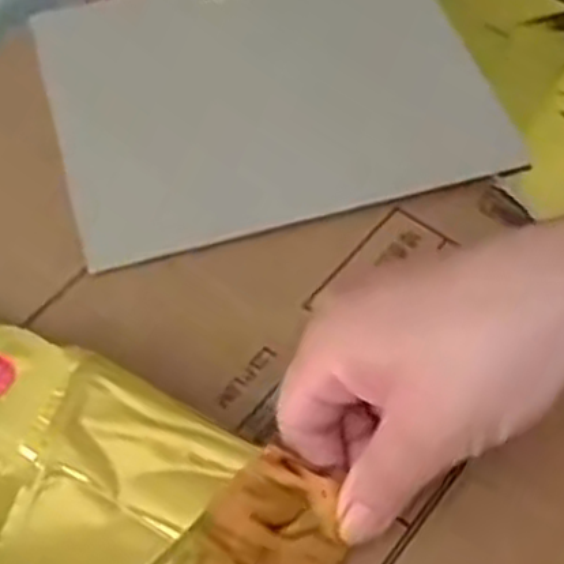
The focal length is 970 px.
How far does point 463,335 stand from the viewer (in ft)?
0.910

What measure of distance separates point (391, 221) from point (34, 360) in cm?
15.2

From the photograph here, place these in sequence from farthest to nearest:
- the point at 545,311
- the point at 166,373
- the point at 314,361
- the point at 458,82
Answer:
the point at 458,82
the point at 166,373
the point at 314,361
the point at 545,311

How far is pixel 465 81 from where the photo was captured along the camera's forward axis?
455 millimetres

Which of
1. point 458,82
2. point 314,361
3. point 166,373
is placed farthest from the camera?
point 458,82

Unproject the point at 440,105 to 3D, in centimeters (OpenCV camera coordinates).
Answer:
(7.7, -8.5, 46.3)

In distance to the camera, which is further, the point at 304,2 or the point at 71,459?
the point at 304,2

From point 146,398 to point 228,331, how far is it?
2.18 inches

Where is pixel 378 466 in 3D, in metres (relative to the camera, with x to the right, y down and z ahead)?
(0.030, 0.057, 0.300)

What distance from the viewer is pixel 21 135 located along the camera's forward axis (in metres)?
0.434

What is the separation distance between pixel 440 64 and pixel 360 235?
0.387ft

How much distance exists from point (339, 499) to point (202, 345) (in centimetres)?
8.9

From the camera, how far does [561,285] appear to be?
0.871 ft

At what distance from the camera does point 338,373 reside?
0.295 m

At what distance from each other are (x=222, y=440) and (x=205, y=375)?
0.053 m

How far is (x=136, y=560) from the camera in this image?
0.999ft

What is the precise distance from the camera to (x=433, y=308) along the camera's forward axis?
0.279 meters

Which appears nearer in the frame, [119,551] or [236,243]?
[119,551]

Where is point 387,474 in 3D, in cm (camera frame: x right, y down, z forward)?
(3.3, 5.9, 29.9)

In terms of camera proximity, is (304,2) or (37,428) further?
(304,2)

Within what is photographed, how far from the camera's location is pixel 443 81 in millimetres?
461

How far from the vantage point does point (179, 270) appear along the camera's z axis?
37.9 cm
